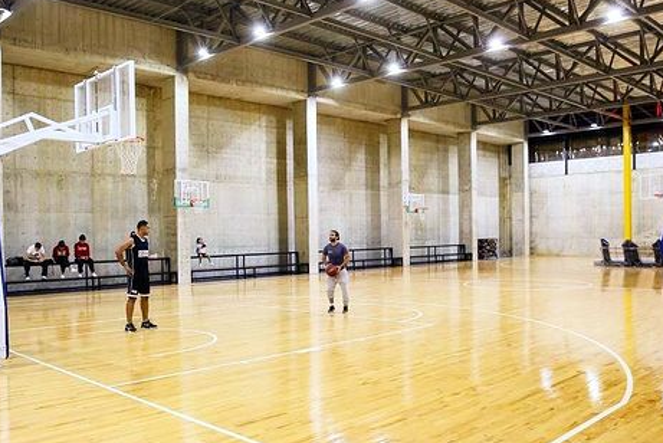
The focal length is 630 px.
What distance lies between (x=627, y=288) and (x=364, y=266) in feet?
39.9

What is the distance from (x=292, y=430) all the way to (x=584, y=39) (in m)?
20.5

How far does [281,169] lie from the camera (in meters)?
24.2

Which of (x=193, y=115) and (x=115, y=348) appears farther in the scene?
(x=193, y=115)

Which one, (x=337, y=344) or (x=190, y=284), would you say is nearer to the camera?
(x=337, y=344)

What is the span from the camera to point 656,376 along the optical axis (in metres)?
6.76

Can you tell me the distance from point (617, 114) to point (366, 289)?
2113cm

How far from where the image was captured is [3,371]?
24.0 feet

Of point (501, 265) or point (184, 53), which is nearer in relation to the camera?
point (184, 53)

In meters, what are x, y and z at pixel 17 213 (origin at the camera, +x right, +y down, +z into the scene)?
(-8.59, -0.22, 17.10)

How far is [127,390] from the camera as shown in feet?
20.8

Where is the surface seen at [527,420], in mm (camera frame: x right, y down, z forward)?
(1605, 1639, 5217)

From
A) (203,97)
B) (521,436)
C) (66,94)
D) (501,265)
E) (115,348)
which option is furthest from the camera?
(501,265)

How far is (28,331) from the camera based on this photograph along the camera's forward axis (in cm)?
1040

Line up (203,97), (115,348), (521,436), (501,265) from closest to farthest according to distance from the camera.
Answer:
(521,436) → (115,348) → (203,97) → (501,265)

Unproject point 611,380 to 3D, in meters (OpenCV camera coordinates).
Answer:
(2.89, 1.64, 6.59)

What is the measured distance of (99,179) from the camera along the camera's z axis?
18903 mm

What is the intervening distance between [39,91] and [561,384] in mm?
16409

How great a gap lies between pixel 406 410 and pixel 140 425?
2281 millimetres

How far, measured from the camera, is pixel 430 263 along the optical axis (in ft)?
96.2

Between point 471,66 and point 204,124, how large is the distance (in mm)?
9889

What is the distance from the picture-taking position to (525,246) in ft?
115

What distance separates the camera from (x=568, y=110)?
29.0 metres
